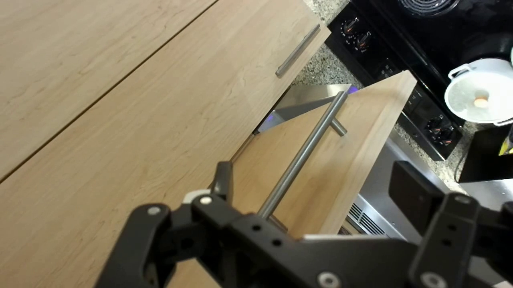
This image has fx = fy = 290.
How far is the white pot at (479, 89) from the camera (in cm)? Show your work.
Real size ≈ 25.7 cm
Opposite edges: (478, 60), (478, 122)
Size in the image = 122 - 60 = 62 px
Distance = focal length · real size / size in the image = 290 · 25.7 / 62 = 120.2 cm
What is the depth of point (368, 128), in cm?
29.2
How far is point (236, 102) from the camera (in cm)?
63.4
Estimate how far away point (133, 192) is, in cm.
51.4
